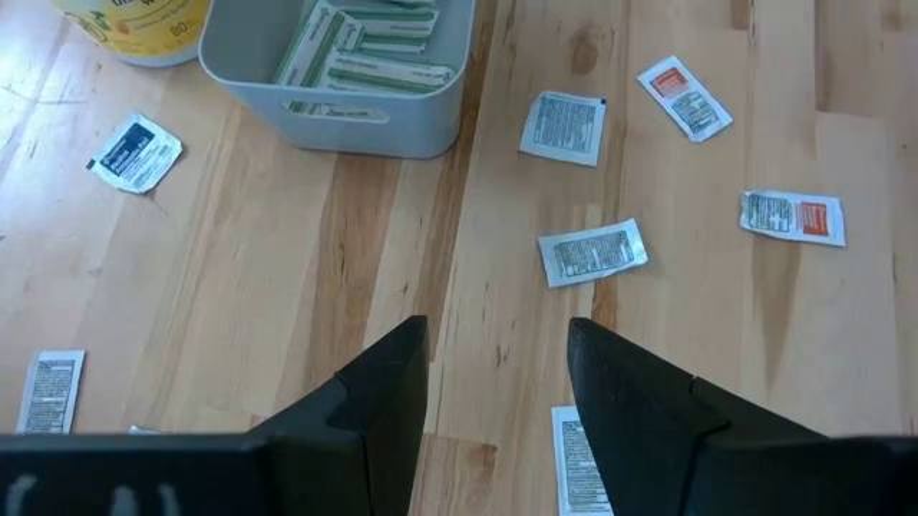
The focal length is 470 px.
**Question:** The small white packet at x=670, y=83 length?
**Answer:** 6.3 cm

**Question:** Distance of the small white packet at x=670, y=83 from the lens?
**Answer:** 31.3 cm

